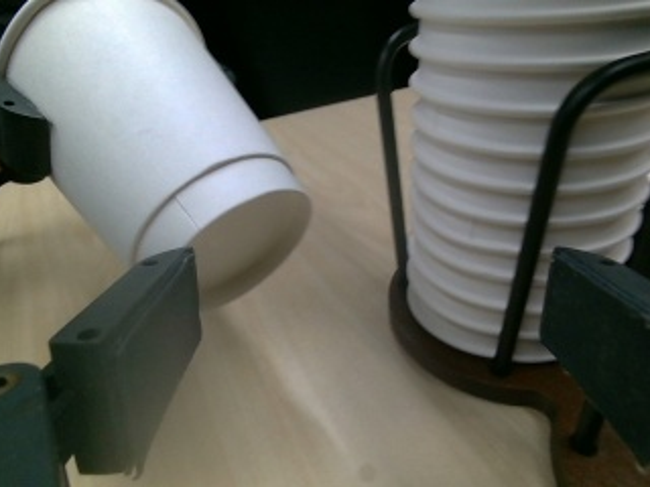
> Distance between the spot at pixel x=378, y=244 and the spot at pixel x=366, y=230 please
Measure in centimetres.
2.0
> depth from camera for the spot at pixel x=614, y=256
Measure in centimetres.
15.1
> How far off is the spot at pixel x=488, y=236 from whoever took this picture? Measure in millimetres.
150
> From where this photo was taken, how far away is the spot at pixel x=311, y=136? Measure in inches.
17.6
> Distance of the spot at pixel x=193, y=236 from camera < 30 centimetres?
Yes.
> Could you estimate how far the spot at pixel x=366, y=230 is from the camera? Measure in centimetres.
29.2
